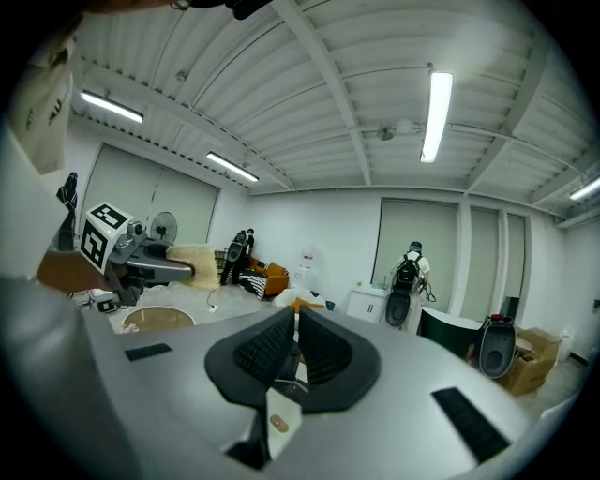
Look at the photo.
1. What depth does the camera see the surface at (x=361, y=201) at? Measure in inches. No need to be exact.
111in
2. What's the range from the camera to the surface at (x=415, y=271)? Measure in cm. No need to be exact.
150cm
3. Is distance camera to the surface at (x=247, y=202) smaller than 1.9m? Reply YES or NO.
NO
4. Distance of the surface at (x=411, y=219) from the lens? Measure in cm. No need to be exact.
234cm
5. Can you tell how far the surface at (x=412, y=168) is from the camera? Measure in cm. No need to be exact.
192cm
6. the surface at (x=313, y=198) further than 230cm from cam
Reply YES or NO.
YES
